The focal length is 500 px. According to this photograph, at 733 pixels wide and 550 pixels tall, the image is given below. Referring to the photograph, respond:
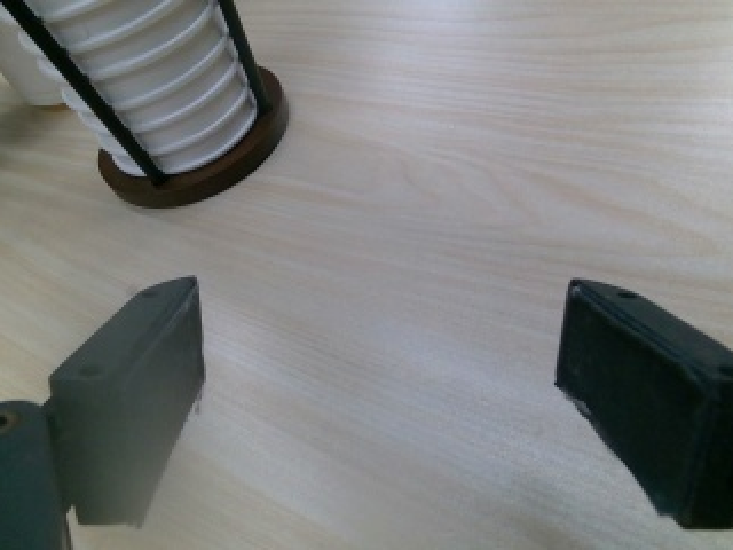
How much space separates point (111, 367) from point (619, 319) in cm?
7.9

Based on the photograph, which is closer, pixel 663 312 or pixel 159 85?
pixel 663 312

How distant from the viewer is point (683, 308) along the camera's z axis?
16.1 centimetres

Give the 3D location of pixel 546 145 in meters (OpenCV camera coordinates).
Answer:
(0.075, -0.055, 0.214)

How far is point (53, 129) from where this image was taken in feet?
1.03

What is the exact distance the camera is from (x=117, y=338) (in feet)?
0.24

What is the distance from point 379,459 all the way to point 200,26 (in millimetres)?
182

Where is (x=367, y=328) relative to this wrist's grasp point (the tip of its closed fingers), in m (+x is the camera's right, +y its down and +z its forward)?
(-0.002, 0.013, 0.067)

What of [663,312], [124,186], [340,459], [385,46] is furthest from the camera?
[385,46]

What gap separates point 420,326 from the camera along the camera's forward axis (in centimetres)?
17.6

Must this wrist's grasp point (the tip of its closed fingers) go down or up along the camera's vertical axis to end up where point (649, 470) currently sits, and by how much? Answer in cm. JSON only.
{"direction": "down", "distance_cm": 2.4}

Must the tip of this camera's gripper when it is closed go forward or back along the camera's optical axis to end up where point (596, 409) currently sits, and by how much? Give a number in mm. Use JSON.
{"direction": "back", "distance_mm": 21}

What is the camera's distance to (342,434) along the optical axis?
0.523 feet

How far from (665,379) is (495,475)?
0.08 m

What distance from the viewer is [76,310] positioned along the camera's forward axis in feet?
0.71

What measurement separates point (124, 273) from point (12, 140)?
0.604ft

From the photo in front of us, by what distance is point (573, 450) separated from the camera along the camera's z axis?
0.471ft

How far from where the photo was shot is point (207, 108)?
22.1 cm

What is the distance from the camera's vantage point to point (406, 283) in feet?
0.62

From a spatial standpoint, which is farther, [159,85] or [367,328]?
[159,85]

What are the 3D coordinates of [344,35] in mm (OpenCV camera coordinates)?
(-14, -146, 302)

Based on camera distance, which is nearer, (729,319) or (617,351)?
(617,351)

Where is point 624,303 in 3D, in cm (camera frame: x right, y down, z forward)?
(4.4, 0.5, 8.8)

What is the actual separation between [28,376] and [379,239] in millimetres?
157

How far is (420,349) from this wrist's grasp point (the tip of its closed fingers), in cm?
6.3

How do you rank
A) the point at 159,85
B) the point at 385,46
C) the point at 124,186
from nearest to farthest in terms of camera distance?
the point at 159,85, the point at 124,186, the point at 385,46

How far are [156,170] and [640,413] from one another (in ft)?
0.72
